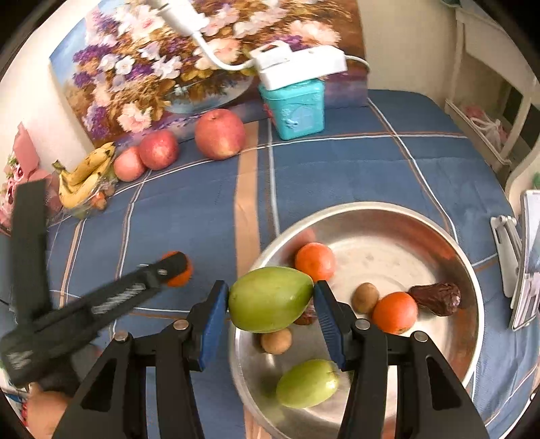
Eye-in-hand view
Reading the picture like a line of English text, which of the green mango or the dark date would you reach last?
the dark date
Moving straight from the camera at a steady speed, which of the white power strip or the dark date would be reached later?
the white power strip
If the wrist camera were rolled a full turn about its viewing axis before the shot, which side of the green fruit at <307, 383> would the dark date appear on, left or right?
right
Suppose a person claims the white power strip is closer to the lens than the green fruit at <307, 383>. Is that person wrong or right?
wrong
